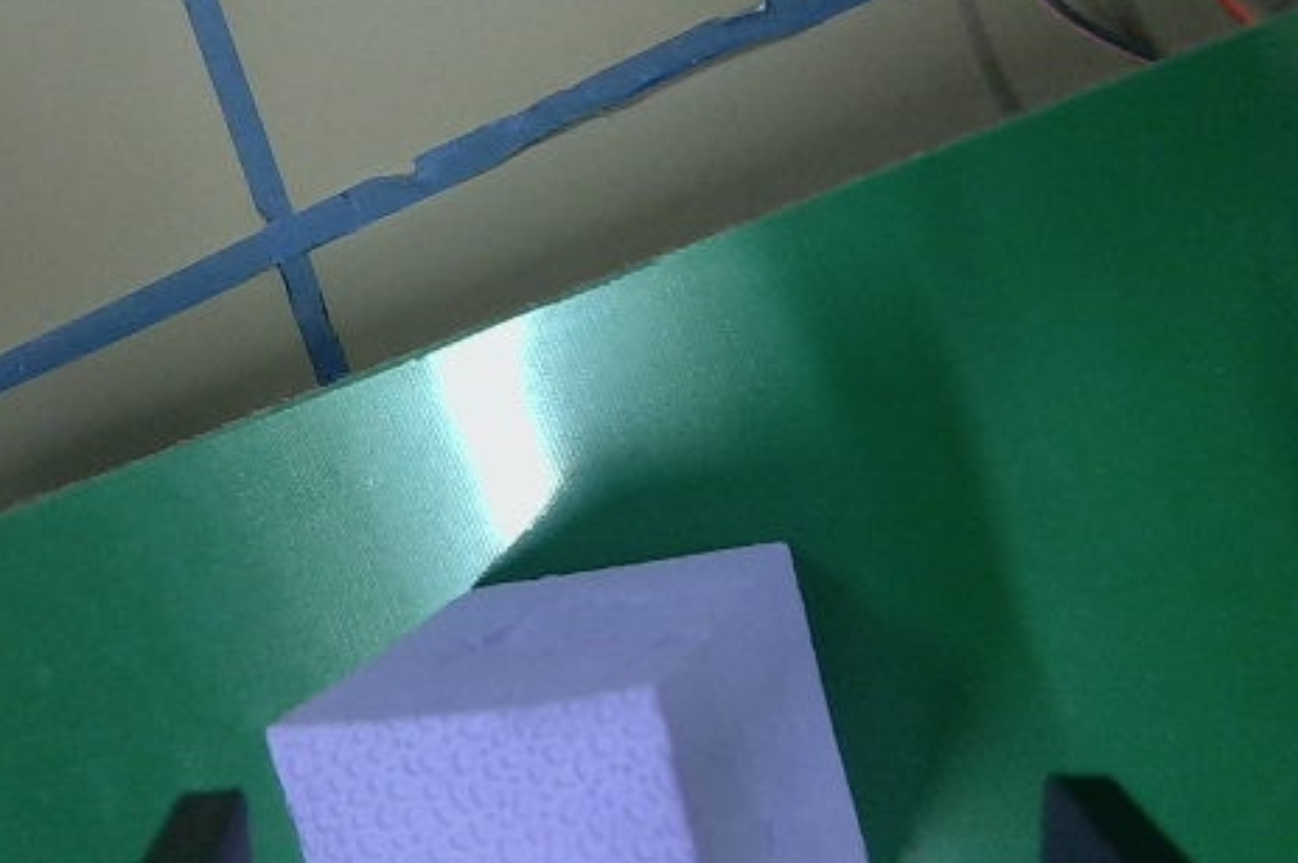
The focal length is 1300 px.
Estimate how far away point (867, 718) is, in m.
0.207
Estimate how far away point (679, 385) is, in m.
0.215
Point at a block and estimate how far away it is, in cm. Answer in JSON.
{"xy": [581, 819], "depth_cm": 16.2}
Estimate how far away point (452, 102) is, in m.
0.305
